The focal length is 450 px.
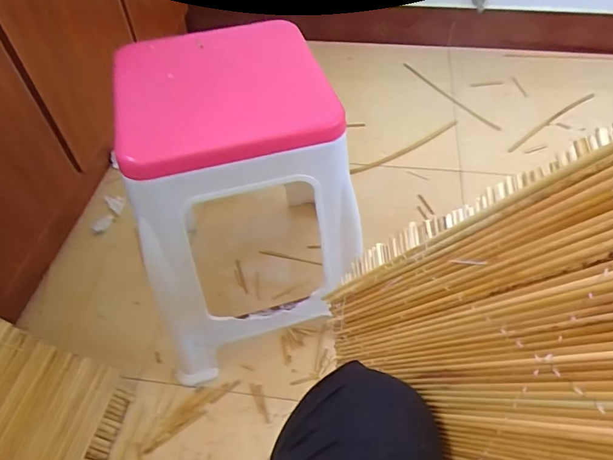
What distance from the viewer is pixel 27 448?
58.4 cm

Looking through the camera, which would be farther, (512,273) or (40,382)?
(40,382)

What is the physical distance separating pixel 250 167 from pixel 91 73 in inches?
25.61

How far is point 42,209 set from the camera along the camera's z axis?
0.87 metres

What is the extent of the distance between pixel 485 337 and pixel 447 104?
105.8 cm

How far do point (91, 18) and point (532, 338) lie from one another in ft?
3.49

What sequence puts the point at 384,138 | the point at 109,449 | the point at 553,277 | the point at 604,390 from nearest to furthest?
the point at 604,390 → the point at 553,277 → the point at 109,449 → the point at 384,138

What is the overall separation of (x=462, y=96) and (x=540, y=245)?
1096 mm

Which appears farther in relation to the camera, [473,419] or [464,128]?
[464,128]

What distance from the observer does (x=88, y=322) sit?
32.74 inches

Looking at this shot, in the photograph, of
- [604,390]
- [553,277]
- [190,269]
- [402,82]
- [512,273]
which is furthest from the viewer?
[402,82]

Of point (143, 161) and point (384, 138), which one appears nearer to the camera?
point (143, 161)

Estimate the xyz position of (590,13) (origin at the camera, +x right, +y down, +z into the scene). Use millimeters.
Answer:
(834, -635, 1311)

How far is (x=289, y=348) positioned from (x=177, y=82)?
1.572 feet

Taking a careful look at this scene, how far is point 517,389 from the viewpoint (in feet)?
0.91

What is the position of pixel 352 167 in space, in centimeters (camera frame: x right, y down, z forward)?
(11.3, -15.3, 108.7)

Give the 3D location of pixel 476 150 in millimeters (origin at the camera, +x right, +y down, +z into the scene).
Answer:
(423, -198, 1111)

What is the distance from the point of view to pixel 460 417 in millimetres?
324

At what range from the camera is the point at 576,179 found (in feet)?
0.80

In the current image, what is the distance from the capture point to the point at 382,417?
0.32 meters

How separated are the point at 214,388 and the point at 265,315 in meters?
0.18

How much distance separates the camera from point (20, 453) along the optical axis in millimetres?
577

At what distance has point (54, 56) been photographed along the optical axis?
0.87m
